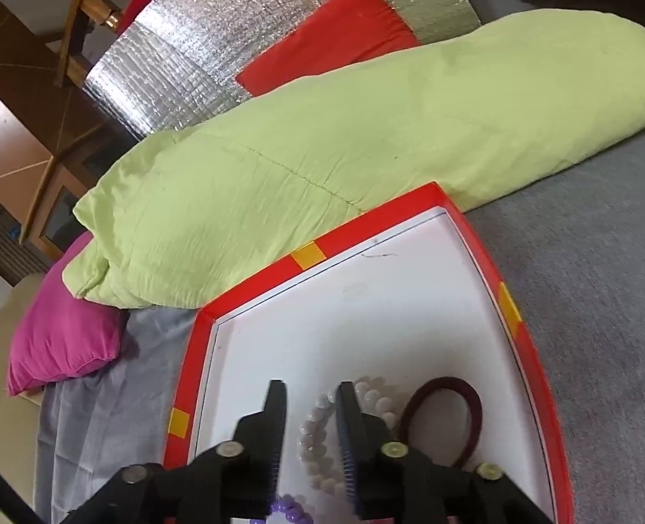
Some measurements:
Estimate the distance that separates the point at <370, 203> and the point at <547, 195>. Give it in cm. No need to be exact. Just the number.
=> 15
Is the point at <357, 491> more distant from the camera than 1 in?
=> Yes
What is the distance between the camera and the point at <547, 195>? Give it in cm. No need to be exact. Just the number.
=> 19
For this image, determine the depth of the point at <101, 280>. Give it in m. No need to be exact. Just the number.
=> 0.38
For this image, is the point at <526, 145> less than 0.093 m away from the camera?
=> No
